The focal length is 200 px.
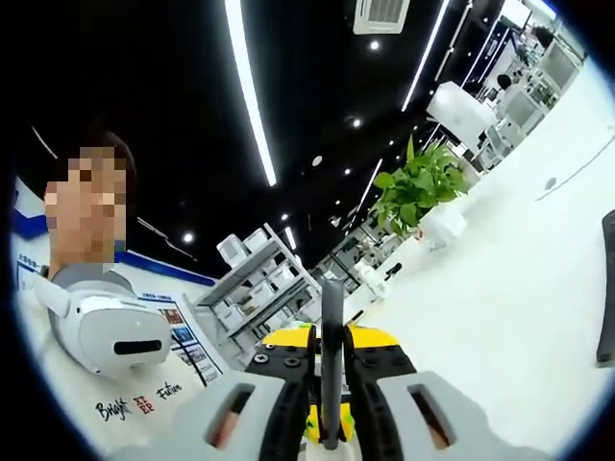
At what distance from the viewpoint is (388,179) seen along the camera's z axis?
1.990 ft

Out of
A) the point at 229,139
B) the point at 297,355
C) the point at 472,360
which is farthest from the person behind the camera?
the point at 229,139

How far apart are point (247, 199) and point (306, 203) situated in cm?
160.0

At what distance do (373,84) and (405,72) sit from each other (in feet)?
3.284

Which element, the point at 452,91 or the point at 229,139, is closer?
the point at 229,139

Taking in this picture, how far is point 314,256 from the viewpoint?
513.0cm

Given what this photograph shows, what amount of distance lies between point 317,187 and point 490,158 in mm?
3473

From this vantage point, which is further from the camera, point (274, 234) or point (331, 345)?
point (274, 234)

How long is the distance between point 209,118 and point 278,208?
241.7cm

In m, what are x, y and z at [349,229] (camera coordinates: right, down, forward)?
(0.651, -0.161, 5.339)

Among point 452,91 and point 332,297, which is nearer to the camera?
point 332,297

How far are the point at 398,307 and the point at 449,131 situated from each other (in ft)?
19.192

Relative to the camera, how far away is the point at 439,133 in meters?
4.683

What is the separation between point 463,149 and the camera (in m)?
4.165

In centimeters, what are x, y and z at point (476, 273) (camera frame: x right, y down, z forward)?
(28.0, 7.0, 29.3)

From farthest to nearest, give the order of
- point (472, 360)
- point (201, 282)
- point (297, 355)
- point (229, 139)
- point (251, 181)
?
1. point (251, 181)
2. point (201, 282)
3. point (229, 139)
4. point (472, 360)
5. point (297, 355)

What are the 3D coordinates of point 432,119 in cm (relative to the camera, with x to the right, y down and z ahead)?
(309.0, -330.9, 448.7)

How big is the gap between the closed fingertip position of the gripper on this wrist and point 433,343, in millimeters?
215

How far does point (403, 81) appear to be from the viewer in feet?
9.854

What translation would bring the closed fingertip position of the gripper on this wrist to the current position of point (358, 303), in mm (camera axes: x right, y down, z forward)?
(168, 306, 880)

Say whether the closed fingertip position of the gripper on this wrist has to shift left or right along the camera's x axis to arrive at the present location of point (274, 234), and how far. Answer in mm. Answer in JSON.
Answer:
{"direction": "left", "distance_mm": 605}

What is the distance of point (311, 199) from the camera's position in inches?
177.00

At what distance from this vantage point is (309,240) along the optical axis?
521.1 cm

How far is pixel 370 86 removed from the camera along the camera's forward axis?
2732 millimetres

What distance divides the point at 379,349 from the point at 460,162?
5987mm

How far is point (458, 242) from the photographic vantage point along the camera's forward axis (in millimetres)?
506

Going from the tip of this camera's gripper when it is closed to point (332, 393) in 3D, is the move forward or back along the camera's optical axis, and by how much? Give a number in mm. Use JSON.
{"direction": "back", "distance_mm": 30}
